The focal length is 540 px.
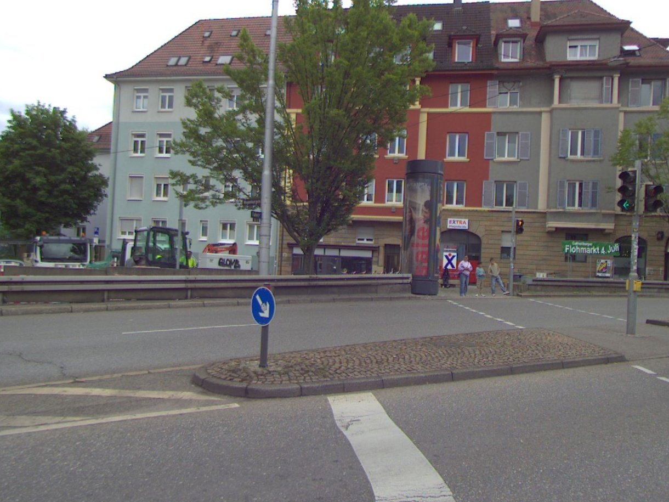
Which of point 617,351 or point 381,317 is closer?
point 617,351

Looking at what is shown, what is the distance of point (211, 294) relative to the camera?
1403cm

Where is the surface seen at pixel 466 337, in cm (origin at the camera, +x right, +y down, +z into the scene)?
(205, 129, 842)

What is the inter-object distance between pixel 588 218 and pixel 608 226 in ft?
5.21

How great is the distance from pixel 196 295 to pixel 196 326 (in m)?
4.12

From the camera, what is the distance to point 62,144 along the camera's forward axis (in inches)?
1733

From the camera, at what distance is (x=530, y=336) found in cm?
872

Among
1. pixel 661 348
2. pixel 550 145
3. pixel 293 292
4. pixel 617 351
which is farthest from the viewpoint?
pixel 550 145

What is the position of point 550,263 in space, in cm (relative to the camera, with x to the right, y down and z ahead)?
(1438, 76, 3640)

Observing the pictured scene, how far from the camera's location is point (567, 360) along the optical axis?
760 cm

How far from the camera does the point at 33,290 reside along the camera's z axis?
11474 millimetres

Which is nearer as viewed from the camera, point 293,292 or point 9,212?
point 293,292

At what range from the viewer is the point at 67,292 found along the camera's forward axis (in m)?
12.0

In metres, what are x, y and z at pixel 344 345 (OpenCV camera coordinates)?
(0.14, 1.23, 7.29)

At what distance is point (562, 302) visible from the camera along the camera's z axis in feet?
58.4

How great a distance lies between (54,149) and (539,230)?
119 feet

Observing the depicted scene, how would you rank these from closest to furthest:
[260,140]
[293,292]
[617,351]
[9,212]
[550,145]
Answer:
[617,351] → [293,292] → [260,140] → [550,145] → [9,212]

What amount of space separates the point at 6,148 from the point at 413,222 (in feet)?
118

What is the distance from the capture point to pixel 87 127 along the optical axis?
54.9 meters

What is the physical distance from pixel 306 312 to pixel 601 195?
29.5m

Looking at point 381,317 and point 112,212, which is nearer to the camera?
point 381,317

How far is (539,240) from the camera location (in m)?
36.6

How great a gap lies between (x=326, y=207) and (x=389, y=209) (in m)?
19.7
